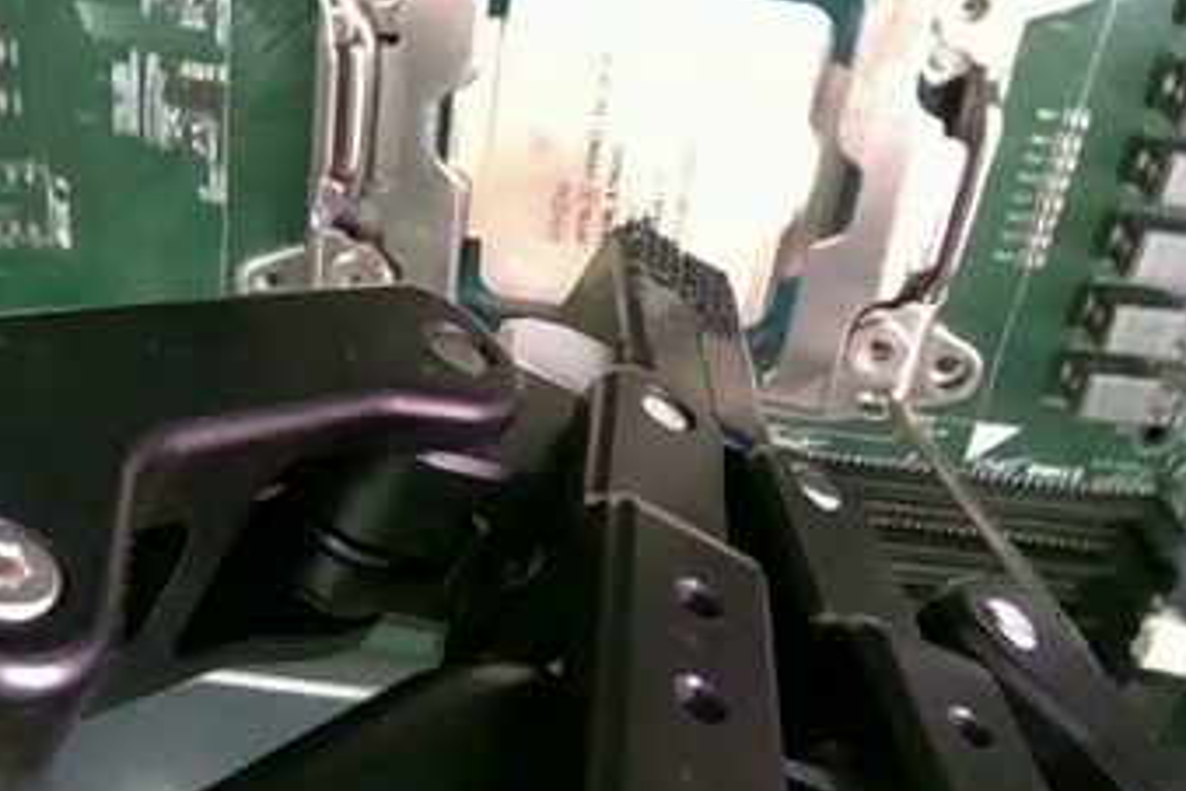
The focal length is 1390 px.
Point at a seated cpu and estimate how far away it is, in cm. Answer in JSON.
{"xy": [652, 85], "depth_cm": 16.6}
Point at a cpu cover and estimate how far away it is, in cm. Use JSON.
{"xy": [351, 99], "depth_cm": 17.1}
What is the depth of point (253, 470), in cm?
9.8
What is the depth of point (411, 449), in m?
0.108
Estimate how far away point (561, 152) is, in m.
0.170
